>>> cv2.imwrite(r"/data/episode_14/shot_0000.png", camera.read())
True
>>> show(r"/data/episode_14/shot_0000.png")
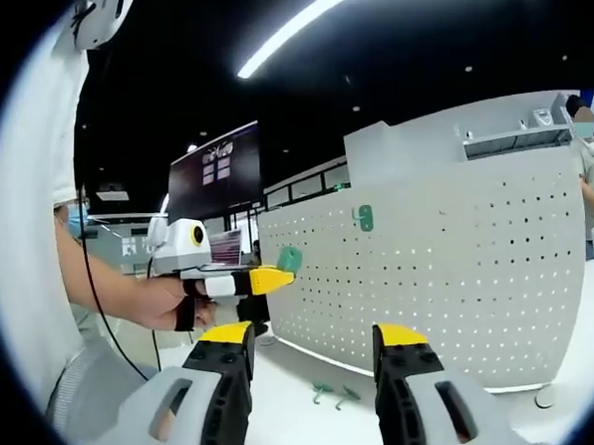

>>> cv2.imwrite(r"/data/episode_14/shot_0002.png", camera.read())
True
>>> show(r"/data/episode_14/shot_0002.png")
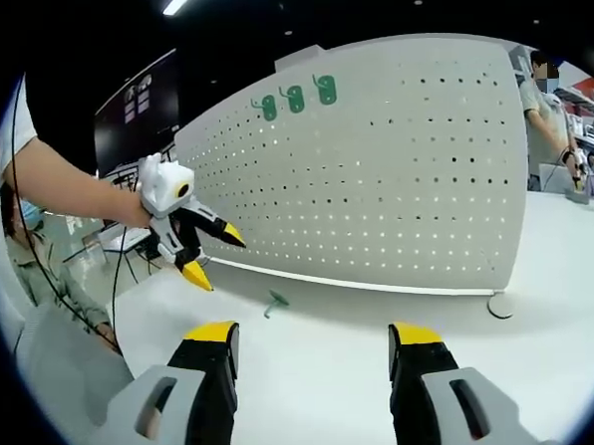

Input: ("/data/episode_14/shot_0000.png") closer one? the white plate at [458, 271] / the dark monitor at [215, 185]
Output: the white plate
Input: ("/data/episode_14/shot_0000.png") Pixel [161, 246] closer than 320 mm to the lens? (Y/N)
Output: Y
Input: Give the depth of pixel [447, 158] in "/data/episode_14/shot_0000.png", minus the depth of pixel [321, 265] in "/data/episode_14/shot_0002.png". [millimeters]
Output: 1700 mm
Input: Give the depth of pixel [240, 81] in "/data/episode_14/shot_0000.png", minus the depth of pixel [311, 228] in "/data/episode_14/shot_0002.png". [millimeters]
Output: 1600 mm
